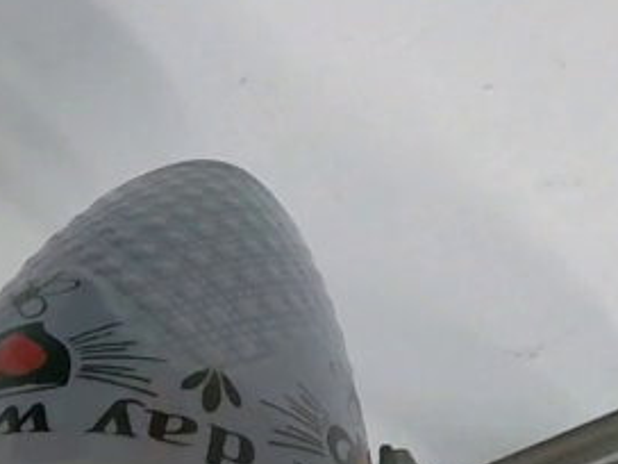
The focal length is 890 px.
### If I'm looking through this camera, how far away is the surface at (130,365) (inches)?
The camera is 3.9 in from the surface at (130,365).

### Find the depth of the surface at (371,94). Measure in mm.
I'd say 251 mm.

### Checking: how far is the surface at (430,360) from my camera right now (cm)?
Maybe 31.4 cm.

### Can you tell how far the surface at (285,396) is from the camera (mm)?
The surface at (285,396) sits about 106 mm away.

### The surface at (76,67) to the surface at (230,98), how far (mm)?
About 42 mm.

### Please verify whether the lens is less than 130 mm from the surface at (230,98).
No.

